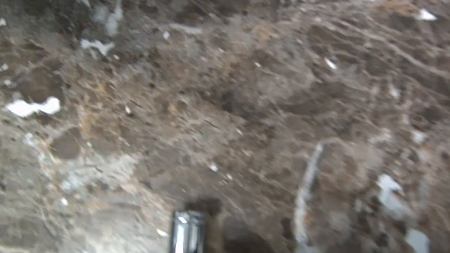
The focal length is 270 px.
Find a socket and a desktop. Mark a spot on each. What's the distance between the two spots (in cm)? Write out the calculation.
Socket: at (187, 240), depth ≈ 10.7 cm
Desktop: at (270, 56), depth ≈ 13.3 cm
Difference in the image plane ≈ 8.4 cm
Depth difference = 13.3 − 10.7 = 2.6 cm
Total distance = √(difference in the image plane² + depth difference²) = √(8.4² + 2.6²) = 8.8 cm
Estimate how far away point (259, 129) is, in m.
0.127
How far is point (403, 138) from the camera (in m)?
0.120
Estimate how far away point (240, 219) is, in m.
0.120
